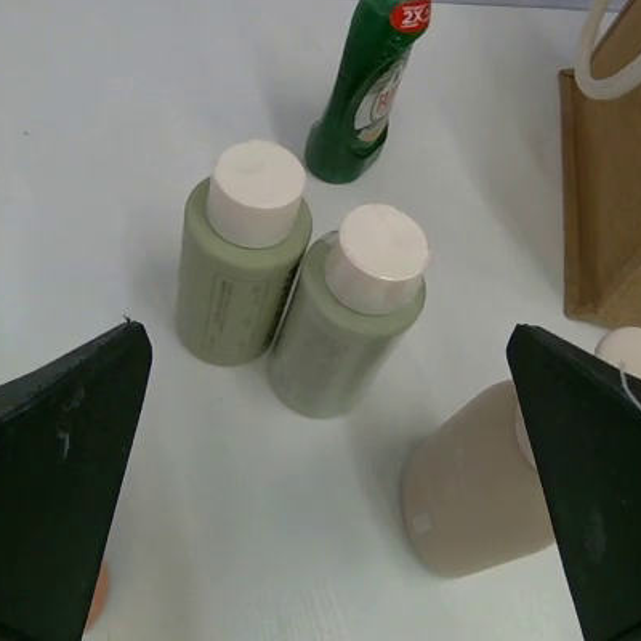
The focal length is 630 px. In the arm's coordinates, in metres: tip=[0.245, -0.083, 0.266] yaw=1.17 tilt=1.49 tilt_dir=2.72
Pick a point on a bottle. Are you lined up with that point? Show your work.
Bottle: pixel (346, 140)
Going straight down, the gripper lands at: (223, 552)
Offset right in the image ≈ 0.056 m
Offset up in the image ≈ 0.293 m
Image right, in the arm's axes = (cos(yaw), sin(yaw)) = (cos(1.17), sin(1.17)) = (0.390, 0.921)
Image up, in the arm's axes = (-sin(yaw), cos(yaw)) = (-0.921, 0.390)
Move = offset right × image right + offset up × image up = 0.056 × (0.390, 0.921) + 0.293 × (-0.921, 0.390) = (-0.248, 0.166) m
Goal = tip + move = (0.245, -0.083) + (-0.248, 0.166) = (-0.003, 0.083) m
Distance to move = √((-0.248)² + 0.166²) = 0.298 m
Lined up (within 0.02 m)? 0.298 ≥ 0.02, so no
